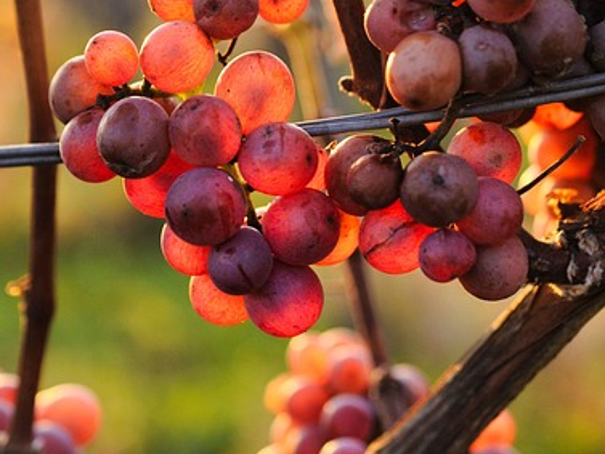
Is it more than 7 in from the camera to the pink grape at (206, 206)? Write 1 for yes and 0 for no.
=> 1
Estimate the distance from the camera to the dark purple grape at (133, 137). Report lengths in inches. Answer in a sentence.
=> I'd estimate 12.0 in.
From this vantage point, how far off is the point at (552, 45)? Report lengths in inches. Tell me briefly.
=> Around 11.7 in.
